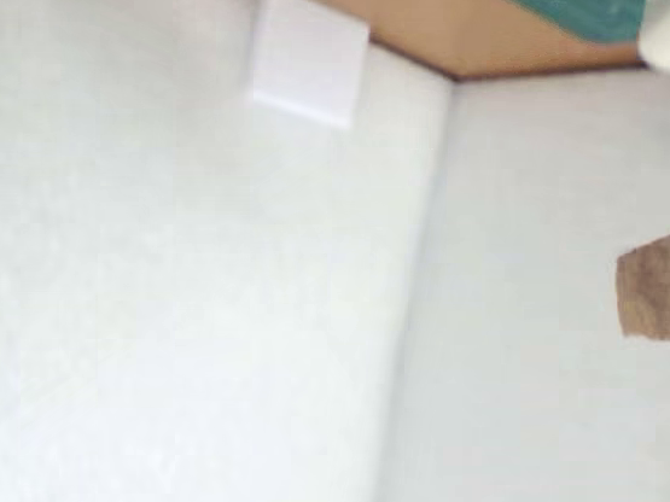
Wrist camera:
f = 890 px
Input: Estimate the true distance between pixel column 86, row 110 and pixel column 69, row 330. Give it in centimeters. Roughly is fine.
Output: 11 cm.
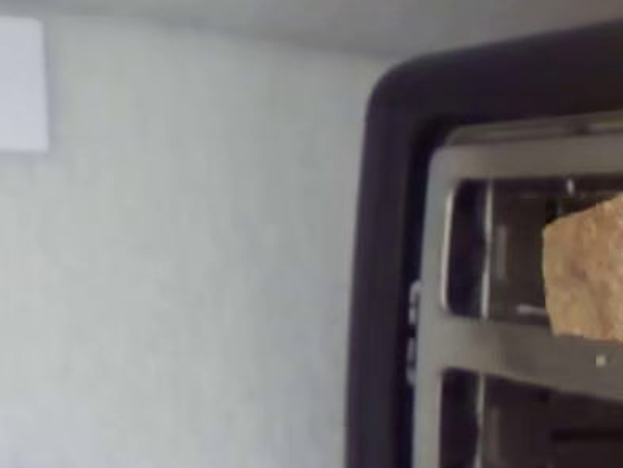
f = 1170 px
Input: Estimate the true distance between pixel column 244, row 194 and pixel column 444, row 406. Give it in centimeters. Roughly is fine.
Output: 19 cm.
